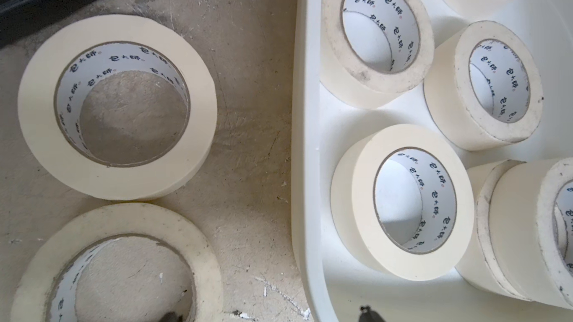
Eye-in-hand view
<question>What does the roll at (402,199) measure across in centimeters? Number only.</question>
<answer>12.1</answer>
<question>Tell me the distance between the camera and the roll at (402,199). [centimeters] Number only.</question>
<answer>26.6</answer>
